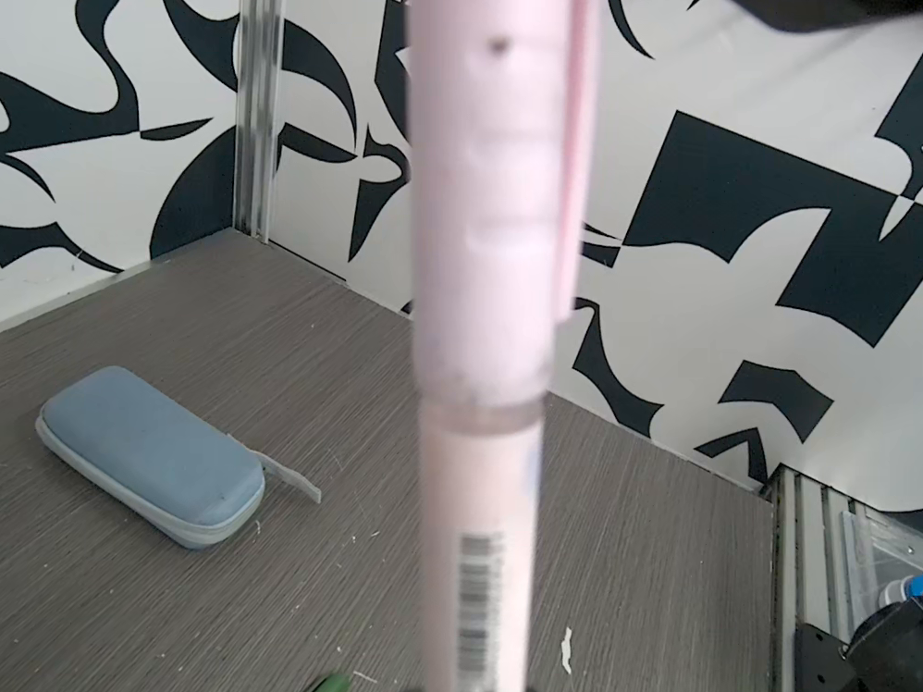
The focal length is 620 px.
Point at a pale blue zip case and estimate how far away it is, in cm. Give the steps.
Location: (148, 451)
Edge pixels: (54, 396), (249, 515)
Size in the image = sqrt((249 - 54)^2 + (515 - 396)^2) = 228 px
Real size ≈ 17.6 cm
Depth = focal length * real size / size in the image = 620 * 17.6 / 228 = 47.9 cm
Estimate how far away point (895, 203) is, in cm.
55.3
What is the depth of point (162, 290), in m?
0.663
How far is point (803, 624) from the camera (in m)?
0.517
